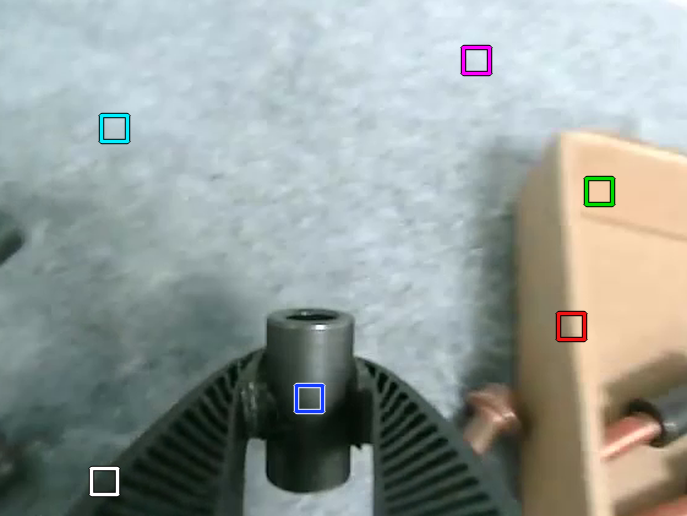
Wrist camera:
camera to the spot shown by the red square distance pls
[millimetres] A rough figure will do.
158 mm

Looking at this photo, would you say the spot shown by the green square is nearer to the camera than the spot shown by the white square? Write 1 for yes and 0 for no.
0

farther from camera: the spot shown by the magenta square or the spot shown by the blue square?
the spot shown by the magenta square

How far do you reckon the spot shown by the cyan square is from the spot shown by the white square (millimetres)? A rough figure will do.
161 mm

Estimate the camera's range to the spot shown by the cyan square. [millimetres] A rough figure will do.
209 mm

